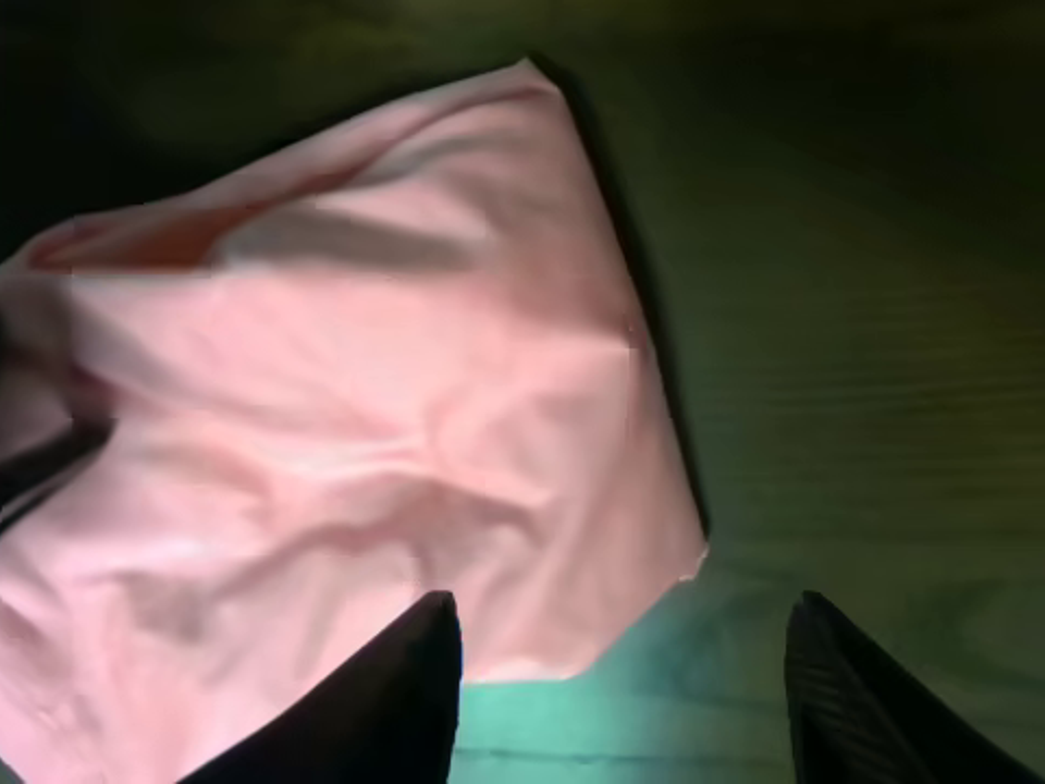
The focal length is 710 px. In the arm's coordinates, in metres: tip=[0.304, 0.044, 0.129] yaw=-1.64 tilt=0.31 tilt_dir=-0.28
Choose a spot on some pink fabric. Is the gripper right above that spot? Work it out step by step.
Pink fabric: pixel (371, 362)
Going straight down, the gripper lands at: (597, 451)
Gap right in the picture ≈ -0.066 m
Gap up in the picture ≈ 0.027 m
Picture right, in the arm's axes = (cos(yaw), sin(yaw)) = (cos(-1.64), sin(-1.64)) = (-0.069, -0.998)
Picture up, in the arm's axes = (-sin(yaw), cos(yaw)) = (0.998, -0.069)
Move = gap right × picture right + gap up × picture up = -0.066 × (-0.069, -0.998) + 0.027 × (0.998, -0.069) = (0.032, 0.064) m
New position = tip + move = (0.304, 0.044) + (0.032, 0.064) = (0.336, 0.108) m
Distance to move = √(0.032² + 0.064²) = 0.072 m
Lined up (within 0.02 m)? 0.072 ≥ 0.02, so no
